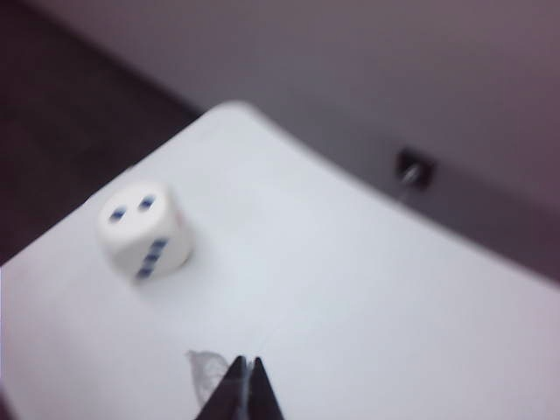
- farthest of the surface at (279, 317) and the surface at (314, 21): The surface at (314, 21).
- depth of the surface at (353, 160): 1.11 metres.
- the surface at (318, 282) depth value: 0.45 metres.
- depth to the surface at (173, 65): 1.57 metres.
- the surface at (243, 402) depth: 0.09 metres.
